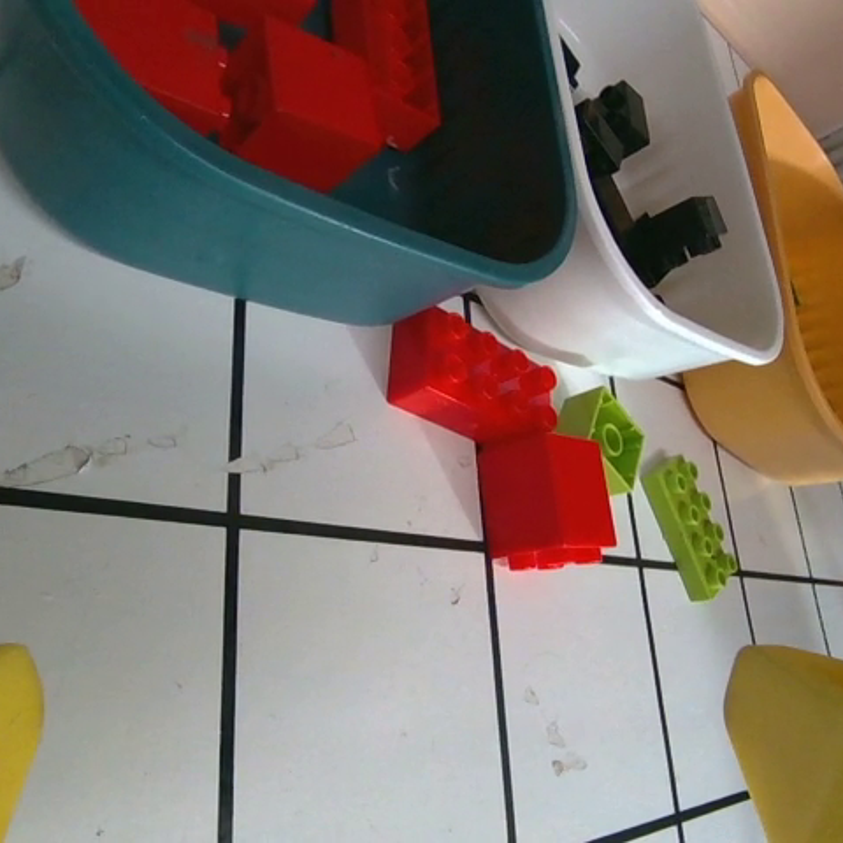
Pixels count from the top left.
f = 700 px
If this image were shown on a transparent display and viewed from its back, is the red lego near <543, 487> to the right or left of the lime-green lego near <680, 508>?
Options: left | right
=> right
In a left-right flipped copy of this picture, which side would the lime-green lego near <680, 508> be on relative to the red lego near <543, 487>, left or right?
Options: left | right
=> left
